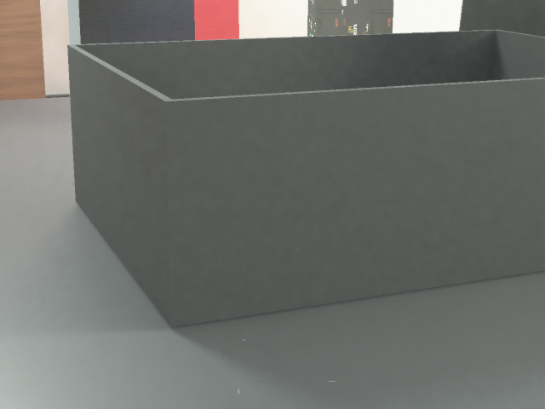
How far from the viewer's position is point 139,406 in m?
0.413

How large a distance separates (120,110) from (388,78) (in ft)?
1.026

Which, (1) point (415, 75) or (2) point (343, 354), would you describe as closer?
(2) point (343, 354)

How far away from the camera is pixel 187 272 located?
1.600 feet

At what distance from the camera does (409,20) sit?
3649mm

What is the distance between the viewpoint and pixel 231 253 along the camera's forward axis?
0.495 m

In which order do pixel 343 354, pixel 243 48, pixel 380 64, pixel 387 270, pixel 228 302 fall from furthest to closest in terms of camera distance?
pixel 380 64 > pixel 243 48 > pixel 387 270 > pixel 228 302 > pixel 343 354

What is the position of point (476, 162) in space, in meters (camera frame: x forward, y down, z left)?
(0.540, -0.024, -0.118)

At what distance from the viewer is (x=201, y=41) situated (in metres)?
0.723

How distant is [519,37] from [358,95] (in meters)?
0.347

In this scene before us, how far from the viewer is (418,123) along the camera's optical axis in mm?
518

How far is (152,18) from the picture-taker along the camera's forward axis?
2.098 meters

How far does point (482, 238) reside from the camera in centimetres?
55.6

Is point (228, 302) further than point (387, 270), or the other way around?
point (387, 270)

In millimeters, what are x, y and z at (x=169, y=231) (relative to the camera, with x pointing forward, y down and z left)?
(478, 14, 53)

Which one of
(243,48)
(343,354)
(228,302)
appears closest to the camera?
(343,354)

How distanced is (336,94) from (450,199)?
10.0cm

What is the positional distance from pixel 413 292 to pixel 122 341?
17.5 centimetres

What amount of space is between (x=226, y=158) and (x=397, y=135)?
100 mm

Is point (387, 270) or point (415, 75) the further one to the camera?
point (415, 75)

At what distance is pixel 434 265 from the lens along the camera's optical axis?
21.56 inches

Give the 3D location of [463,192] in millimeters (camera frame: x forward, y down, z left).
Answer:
(542, -7, -111)

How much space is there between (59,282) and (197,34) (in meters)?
2.374
